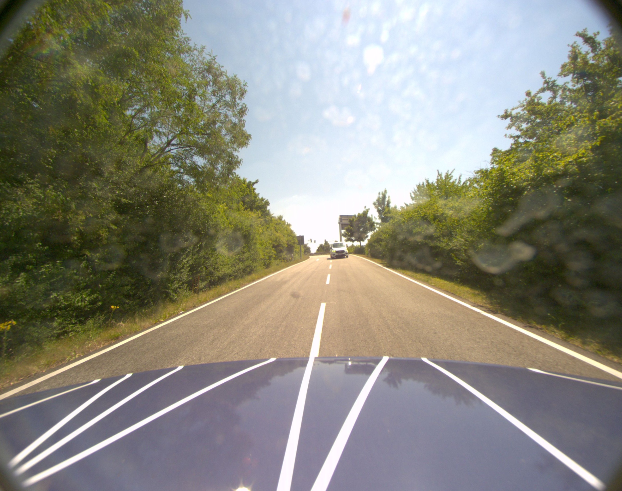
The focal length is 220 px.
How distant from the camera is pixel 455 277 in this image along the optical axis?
8.77m

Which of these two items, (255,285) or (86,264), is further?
(255,285)

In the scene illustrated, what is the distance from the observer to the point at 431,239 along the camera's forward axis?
39.0 ft

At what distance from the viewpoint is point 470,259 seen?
842 cm

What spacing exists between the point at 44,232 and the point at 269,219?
19.6 metres

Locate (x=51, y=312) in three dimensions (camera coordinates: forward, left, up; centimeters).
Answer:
(420, 502, -123)

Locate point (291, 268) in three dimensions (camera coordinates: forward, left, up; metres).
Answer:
(17.66, 1.66, -1.67)

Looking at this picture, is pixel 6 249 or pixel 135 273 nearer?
pixel 6 249

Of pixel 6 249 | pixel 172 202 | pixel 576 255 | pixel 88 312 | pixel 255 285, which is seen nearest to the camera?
pixel 6 249

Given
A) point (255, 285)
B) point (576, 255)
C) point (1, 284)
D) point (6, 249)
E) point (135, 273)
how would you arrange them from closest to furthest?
point (1, 284) < point (6, 249) < point (576, 255) < point (135, 273) < point (255, 285)

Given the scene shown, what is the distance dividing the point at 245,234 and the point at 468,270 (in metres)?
11.3

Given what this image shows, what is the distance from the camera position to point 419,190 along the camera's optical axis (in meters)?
19.7

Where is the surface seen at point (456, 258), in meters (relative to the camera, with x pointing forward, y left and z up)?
(9.64, -6.35, -0.48)

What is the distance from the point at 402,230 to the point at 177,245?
1216 cm

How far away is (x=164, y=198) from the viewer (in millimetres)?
7087

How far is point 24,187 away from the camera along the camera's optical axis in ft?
15.0

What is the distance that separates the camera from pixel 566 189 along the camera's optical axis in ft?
14.9

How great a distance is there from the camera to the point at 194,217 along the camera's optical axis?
28.0 feet

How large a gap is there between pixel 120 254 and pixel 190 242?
103 inches

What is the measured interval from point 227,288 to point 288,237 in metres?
19.3

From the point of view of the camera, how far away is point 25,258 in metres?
4.02

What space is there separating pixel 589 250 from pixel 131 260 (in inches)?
439

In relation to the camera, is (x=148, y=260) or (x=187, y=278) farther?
(x=187, y=278)
